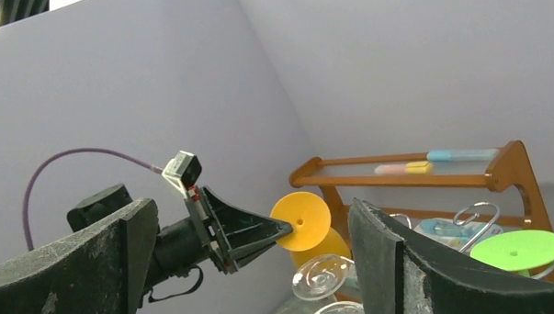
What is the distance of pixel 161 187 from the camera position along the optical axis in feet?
2.973

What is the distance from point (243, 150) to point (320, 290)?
2.055ft

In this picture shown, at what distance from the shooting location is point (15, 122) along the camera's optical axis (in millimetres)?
761

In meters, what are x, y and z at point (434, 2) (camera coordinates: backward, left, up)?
(-0.685, -0.268, 0.265)

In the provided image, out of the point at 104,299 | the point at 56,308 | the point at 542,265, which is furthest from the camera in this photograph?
the point at 542,265

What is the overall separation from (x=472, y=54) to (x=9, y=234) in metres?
0.905

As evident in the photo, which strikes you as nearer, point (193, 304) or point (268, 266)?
point (193, 304)

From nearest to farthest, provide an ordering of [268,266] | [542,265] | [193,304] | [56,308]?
[56,308] → [542,265] → [193,304] → [268,266]

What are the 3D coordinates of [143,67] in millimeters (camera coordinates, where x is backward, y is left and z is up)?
(-906, 306, 205)

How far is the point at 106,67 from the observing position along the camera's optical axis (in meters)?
0.863

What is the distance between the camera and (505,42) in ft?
2.083

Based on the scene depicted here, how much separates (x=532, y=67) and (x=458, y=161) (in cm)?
18.1

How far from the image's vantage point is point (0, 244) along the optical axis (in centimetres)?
73.2

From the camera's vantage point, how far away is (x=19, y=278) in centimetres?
7.2

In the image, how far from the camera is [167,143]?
3.028ft

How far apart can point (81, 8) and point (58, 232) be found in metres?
0.475

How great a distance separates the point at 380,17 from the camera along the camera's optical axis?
2.540 ft

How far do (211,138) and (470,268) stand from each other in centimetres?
92.9

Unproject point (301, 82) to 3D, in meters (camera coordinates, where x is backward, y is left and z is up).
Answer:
(-1.047, -0.064, 0.196)

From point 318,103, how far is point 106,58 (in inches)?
20.41

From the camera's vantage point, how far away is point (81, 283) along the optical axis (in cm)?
8.7

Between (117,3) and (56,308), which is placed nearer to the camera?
(56,308)

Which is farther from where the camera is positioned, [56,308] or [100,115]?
[100,115]
